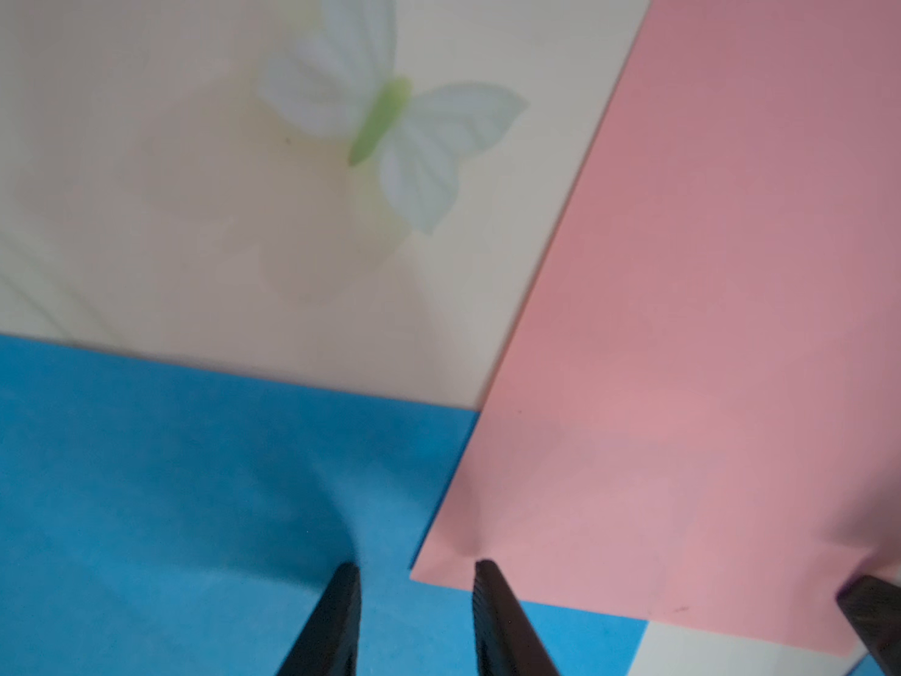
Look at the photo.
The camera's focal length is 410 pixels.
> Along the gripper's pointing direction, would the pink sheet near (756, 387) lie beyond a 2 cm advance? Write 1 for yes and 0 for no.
1
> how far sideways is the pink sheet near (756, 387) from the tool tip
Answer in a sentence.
Centering the tool tip on the pink sheet near (756, 387) calls for a sideways translation of 9 cm right.
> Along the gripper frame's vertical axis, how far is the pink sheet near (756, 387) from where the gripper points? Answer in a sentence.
In gripper coordinates, the vertical correction needed to align with the pink sheet near (756, 387) is 3 cm up.
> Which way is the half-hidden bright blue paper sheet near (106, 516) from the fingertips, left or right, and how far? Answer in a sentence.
Measured left/right from the fingertips, the half-hidden bright blue paper sheet near (106, 516) sits 6 cm left.
